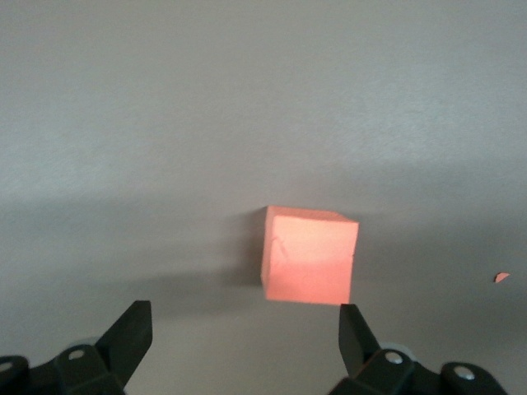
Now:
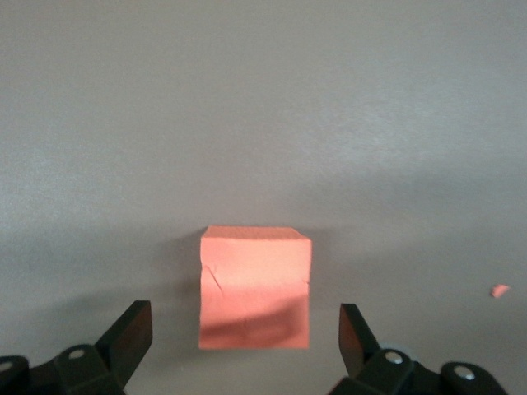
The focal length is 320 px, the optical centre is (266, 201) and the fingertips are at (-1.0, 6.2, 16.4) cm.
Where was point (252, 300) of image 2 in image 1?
[309, 267]
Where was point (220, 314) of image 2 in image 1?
[283, 275]
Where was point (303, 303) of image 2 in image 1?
[348, 272]
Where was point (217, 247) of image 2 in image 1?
[285, 223]
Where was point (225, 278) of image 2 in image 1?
[289, 248]
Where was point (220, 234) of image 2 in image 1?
[283, 213]
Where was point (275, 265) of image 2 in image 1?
[329, 241]
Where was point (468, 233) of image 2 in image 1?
[480, 226]
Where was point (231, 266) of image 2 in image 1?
[294, 239]
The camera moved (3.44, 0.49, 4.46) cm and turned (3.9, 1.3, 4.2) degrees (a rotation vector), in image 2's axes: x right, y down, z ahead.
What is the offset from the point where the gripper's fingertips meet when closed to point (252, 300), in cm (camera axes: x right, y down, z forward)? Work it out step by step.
In image 1: (309, 267)
Lens distortion: small
Corrected for the turn = (309, 267) rotated by (-3.9, -1.3, -4.2) degrees = (308, 287)
Parallax in x = 308 - 252 = 56 px
Pixels from centre = 308 - 266 = 42 px
Depth = (focal length * move right - pixels from centre * move ahead) / parallax = (320 * 3.44 - 42 * 4.46) / 56 = (1100.8 - 187.32) / 56 = 913.48 / 56 = 16.3 cm
Right of the camera = (x - centre x) * depth / focal length = (252 - 266) * 16.3 / 320 = -0.7 cm
Down from the camera = (y - centre y) * depth / focal length = (300 - 201) * 16.3 / 320 = 5.0 cm
From the fingertips = (right, down, depth) - fingertips = (-0.7, 5.0, 16.3) - (-1.0, 6.2, 16.4) = (0.3, -1.2, -0.1) cm
Between the fingers? maybe
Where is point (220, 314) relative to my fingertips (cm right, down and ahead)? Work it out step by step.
In image 1: (283, 275)
Lens distortion: small
Corrected for the turn = (283, 275) rotated by (-3.9, -1.3, -4.2) degrees = (282, 297)
Parallax in x = 282 - 220 = 62 px
Pixels from centre = 282 - 266 = 16 px
Depth = (focal length * move right - pixels from centre * move ahead) / parallax = (320 * 3.44 - 16 * 4.46) / 62 = (1100.8 - 71.36) / 62 = 1029.44 / 62 = 16.6 cm
Right of the camera = (x - centre x) * depth / focal length = (220 - 266) * 16.6 / 320 = -2.4 cm
Down from the camera = (y - centre y) * depth / focal length = (314 - 201) * 16.6 / 320 = 5.9 cm
From the fingertips = (right, down, depth) - fingertips = (-2.4, 5.9, 16.6) - (-1.0, 6.2, 16.4) = (-1.4, -0.3, 0.2) cm
Between the fingers? yes
